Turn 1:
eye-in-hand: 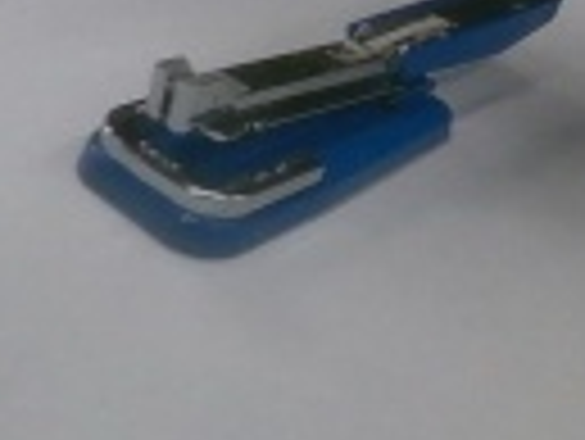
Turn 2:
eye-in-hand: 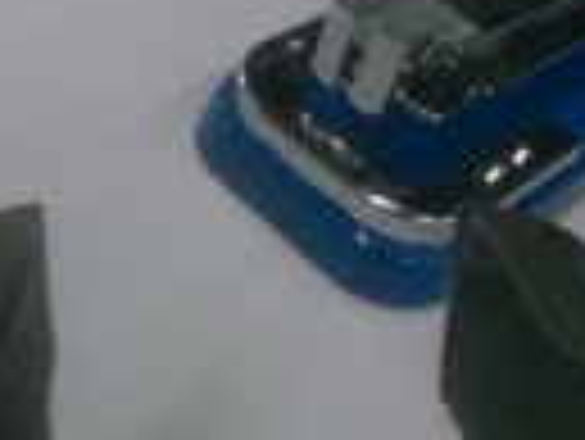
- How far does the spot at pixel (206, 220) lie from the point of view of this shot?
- approximately 0.176m
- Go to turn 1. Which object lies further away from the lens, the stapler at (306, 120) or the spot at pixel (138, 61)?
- the spot at pixel (138, 61)
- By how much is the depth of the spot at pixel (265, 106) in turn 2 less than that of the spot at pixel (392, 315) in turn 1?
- 0.086m
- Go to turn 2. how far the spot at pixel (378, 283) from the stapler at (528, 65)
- approximately 0.050m
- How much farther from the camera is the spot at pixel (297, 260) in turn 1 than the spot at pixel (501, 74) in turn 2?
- 0.091m
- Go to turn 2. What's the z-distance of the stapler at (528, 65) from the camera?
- approximately 0.185m
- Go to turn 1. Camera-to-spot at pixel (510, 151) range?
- approximately 0.357m
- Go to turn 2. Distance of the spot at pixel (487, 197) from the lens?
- approximately 0.173m
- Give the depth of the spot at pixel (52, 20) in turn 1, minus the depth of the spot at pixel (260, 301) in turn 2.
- 0.188m
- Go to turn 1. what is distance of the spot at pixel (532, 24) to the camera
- approximately 0.384m
